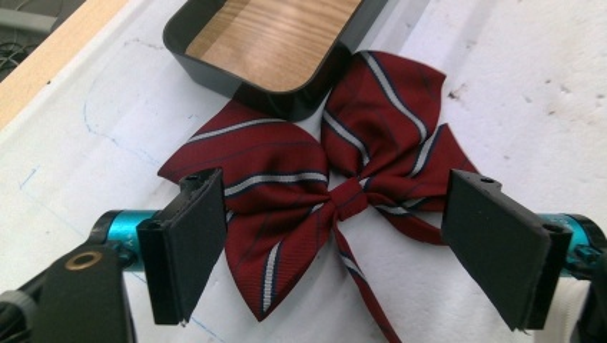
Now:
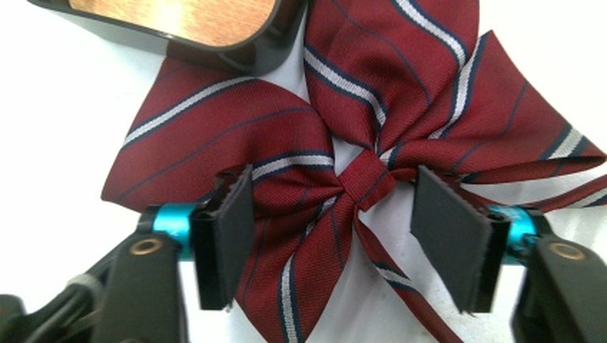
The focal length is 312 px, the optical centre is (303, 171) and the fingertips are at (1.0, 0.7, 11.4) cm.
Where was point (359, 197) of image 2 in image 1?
[340, 205]
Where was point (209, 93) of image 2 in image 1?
[253, 123]
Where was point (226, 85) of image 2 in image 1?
[267, 121]
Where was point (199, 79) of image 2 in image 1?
[250, 115]
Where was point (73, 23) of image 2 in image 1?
[182, 66]
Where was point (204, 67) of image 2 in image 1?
[254, 109]
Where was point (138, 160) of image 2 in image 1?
[191, 154]
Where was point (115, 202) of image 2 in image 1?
[166, 178]
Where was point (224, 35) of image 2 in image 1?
[274, 86]
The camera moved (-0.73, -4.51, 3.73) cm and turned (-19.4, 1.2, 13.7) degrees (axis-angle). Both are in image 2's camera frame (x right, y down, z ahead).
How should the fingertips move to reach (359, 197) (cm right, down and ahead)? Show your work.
In image 1: (340, 205)
Lens distortion: small
Corrected for the turn = (340, 205) rotated by (19.4, -1.2, -13.7) degrees = (329, 90)
Parallax in y = 90 - 197 = -107 px
Pixels from centre = 90 - 171 = -81 px
Depth = (focal length * move down - pixels from centre * move ahead) / parallax = (312 * (-4.51) - (-81) * 3.73) / (-107) = (-1407.12 - (-302.13)) / (-107) = -1104.99 / (-107) = 10.3 cm
Right of the camera = (x - centre x) * depth / focal length = (359 - 303) * 10.3 / 312 = 1.8 cm
Down from the camera = (y - centre y) * depth / focal length = (197 - 171) * 10.3 / 312 = 0.9 cm
From the fingertips = (right, down, depth) - fingertips = (1.8, 0.9, 10.3) - (1.0, 0.7, 11.4) = (0.8, 0.2, -1.1) cm
Between the fingers? yes
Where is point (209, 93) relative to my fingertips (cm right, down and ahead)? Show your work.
In image 1: (253, 123)
Lens distortion: small
Corrected for the turn = (253, 123) rotated by (19.4, -1.2, -13.7) degrees = (215, 21)
Parallax in y = 21 - 93 = -72 px
Pixels from centre = 21 - 171 = -150 px
Depth = (focal length * move down - pixels from centre * move ahead) / parallax = (312 * (-4.51) - (-150) * 3.73) / (-72) = (-1407.12 - (-559.5)) / (-72) = -847.62 / (-72) = 11.8 cm
Right of the camera = (x - centre x) * depth / focal length = (209 - 303) * 11.8 / 312 = -3.6 cm
Down from the camera = (y - centre y) * depth / focal length = (93 - 171) * 11.8 / 312 = -3.0 cm
From the fingertips = (right, down, depth) - fingertips = (-3.6, -3.0, 11.8) - (1.0, 0.7, 11.4) = (-4.6, -3.7, 0.4) cm
Between the fingers? no
